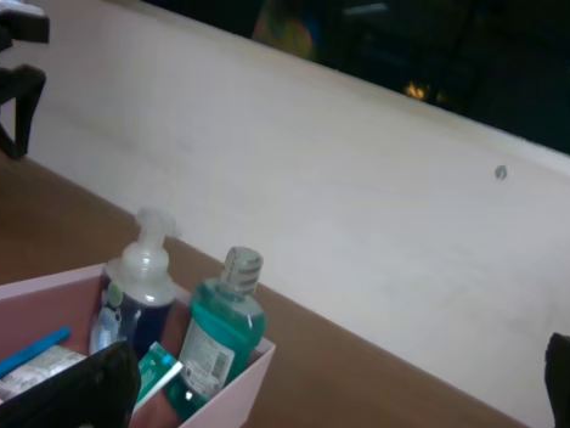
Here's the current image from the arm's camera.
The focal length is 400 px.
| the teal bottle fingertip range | 26.5 cm |
